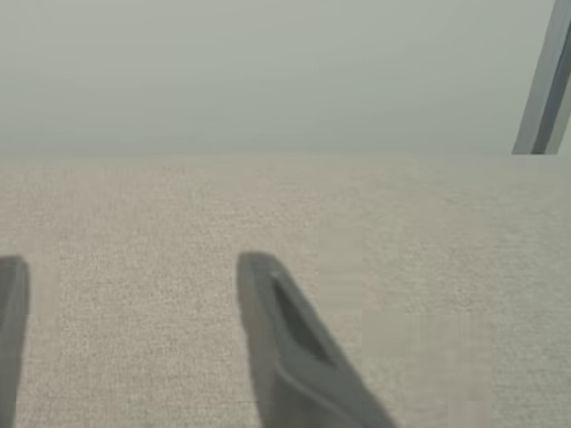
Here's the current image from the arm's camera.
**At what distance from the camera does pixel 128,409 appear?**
around 25 cm

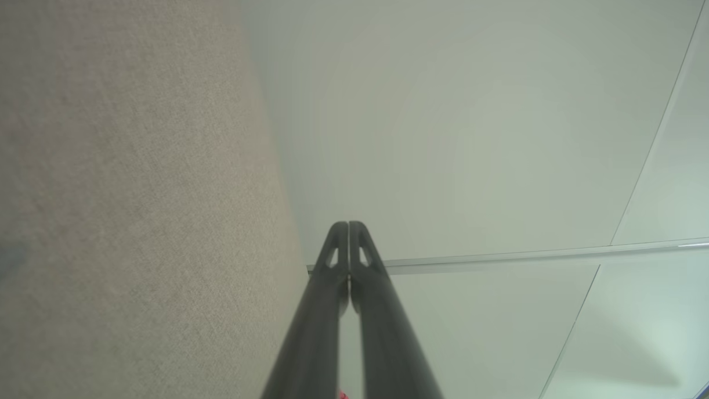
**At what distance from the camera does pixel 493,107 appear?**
around 67 cm

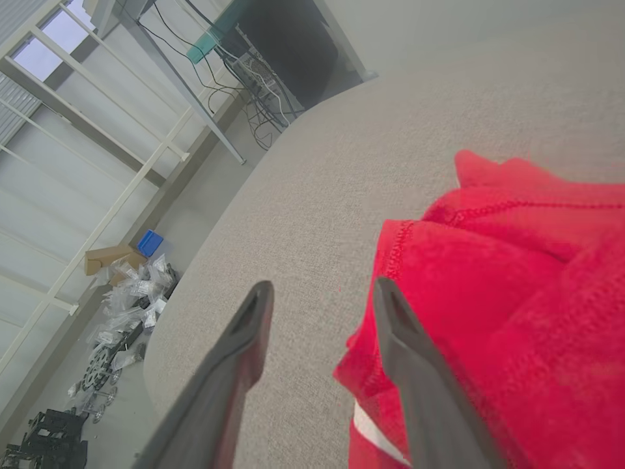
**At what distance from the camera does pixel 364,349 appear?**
around 12 cm

